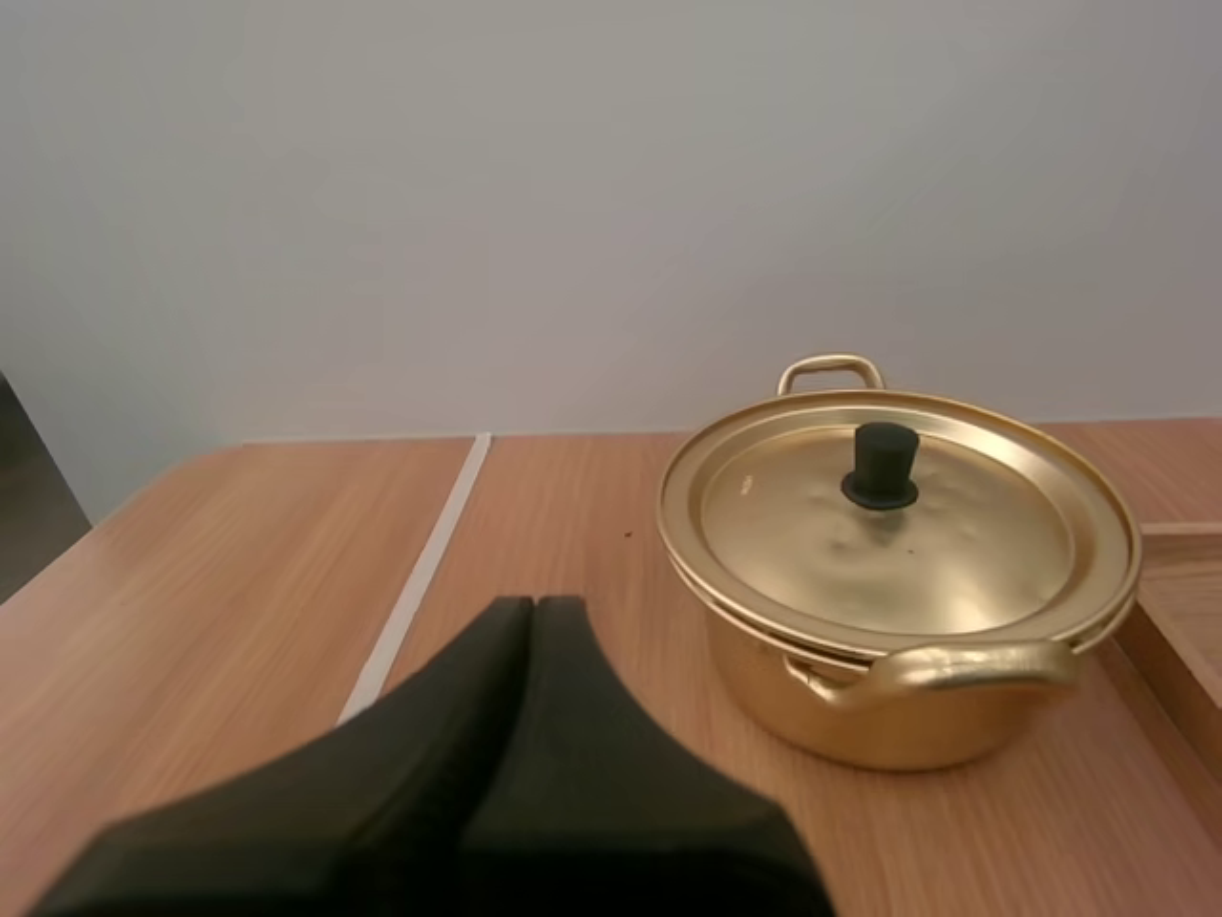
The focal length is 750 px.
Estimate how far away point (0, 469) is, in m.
0.620
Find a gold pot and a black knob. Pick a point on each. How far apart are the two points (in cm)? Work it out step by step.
Gold pot: at (905, 562), depth ≈ 25.1 cm
Black knob: at (884, 447), depth ≈ 26.7 cm
Gap in the image plane ≈ 3.9 cm
Depth gap = 26.7 − 25.1 = 1.6 cm
Straight-line distance = √(gap in the image plane² + depth gap²) = √(3.9² + 1.6²) = 4.2 cm
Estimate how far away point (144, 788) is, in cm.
27.7
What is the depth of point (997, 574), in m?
0.244
